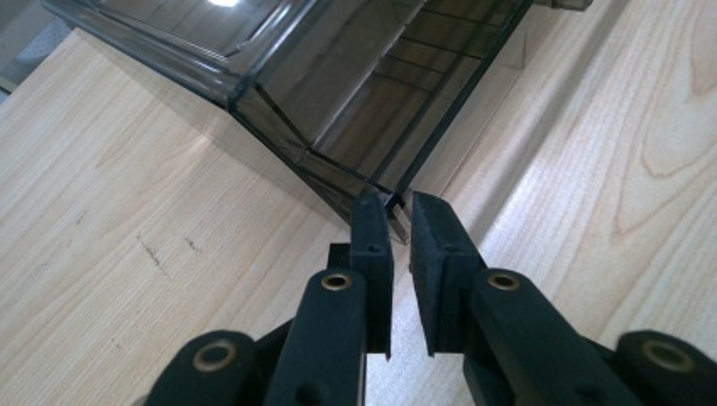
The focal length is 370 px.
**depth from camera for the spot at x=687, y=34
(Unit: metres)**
0.161 metres

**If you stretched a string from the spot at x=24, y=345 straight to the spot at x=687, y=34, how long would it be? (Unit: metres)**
0.379 metres

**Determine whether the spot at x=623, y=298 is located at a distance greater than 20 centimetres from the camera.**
no

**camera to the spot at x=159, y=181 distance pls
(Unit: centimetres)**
23.1 centimetres

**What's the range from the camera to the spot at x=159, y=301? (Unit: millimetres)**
195 millimetres

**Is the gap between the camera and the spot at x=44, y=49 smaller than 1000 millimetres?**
no

